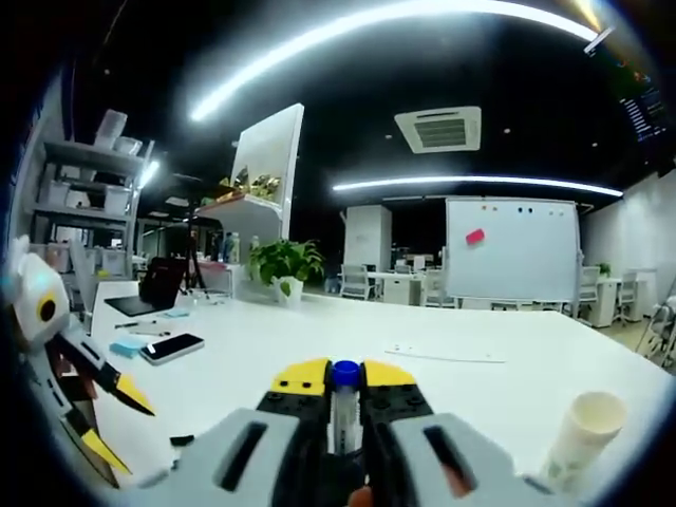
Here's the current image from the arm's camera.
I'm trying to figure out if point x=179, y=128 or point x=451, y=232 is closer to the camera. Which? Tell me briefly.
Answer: Point x=451, y=232 is closest.
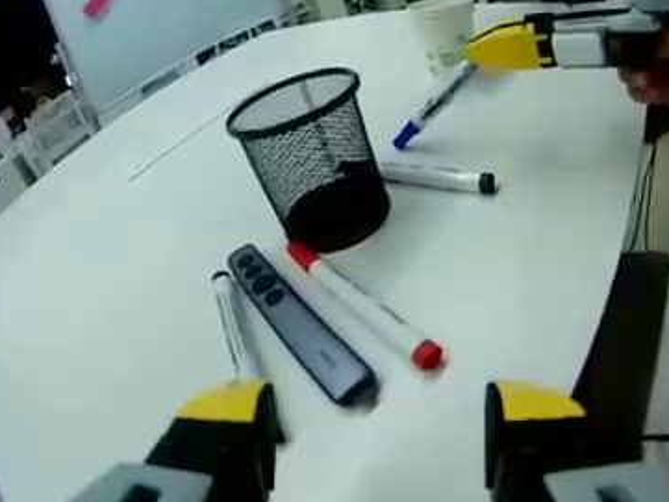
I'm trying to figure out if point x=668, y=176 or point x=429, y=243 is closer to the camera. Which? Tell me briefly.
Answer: Point x=429, y=243 is closest.
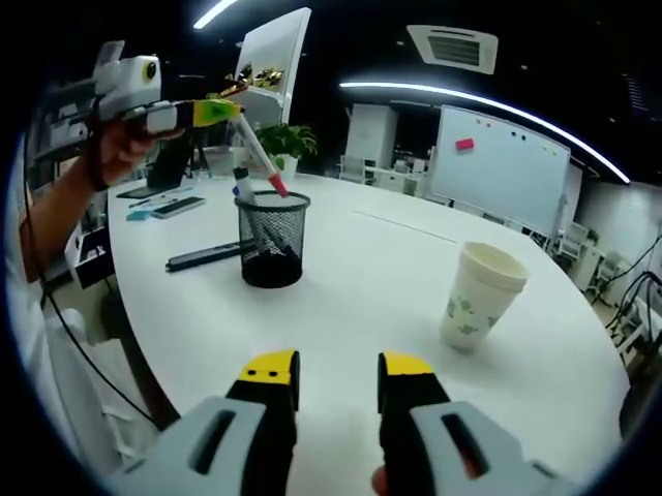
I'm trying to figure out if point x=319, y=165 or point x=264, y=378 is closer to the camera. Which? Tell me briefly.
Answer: Point x=264, y=378 is closest.
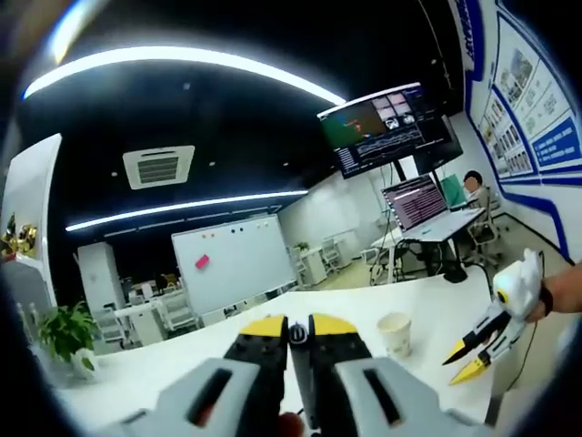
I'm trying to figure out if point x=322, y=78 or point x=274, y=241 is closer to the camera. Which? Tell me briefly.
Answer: Point x=274, y=241 is closest.
